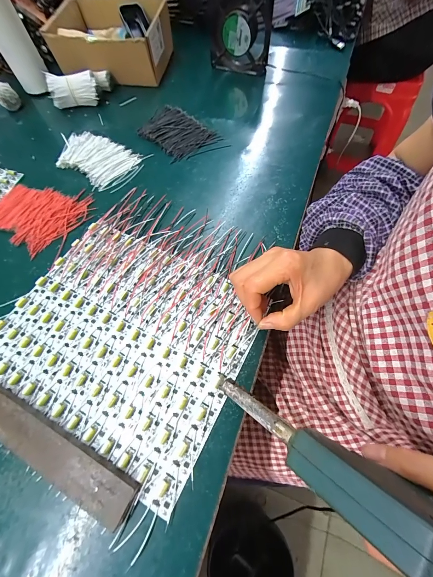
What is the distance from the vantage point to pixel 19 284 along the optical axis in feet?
1.129

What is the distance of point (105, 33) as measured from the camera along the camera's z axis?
585mm

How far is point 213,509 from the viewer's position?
22.8 cm

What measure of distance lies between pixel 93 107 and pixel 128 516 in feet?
2.275

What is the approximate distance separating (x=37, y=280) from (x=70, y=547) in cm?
28.7

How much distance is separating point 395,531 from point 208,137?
0.532 m

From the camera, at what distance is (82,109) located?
0.533 meters

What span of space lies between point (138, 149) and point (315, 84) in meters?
0.384

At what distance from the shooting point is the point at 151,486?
234 mm

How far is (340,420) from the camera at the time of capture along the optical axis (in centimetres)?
31.3

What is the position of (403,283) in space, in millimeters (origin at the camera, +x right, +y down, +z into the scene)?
(149, -4, 198)

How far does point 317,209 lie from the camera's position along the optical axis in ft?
1.124

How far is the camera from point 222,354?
28.4 cm

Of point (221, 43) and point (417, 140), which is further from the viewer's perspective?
point (221, 43)

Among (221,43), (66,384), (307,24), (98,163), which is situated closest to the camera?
(66,384)

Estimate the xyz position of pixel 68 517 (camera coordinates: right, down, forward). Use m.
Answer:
(-0.135, 0.209, 0.229)

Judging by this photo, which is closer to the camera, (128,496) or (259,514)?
(128,496)

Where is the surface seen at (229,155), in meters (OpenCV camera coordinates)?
(0.022, -0.236, 0.442)

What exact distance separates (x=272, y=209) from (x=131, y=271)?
0.227 meters

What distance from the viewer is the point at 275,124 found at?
469 mm

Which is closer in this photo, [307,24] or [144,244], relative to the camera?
[144,244]

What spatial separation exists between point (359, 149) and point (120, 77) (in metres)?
1.407

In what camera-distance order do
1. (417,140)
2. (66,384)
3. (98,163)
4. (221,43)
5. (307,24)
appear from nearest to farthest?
(66,384) < (417,140) < (98,163) < (221,43) < (307,24)
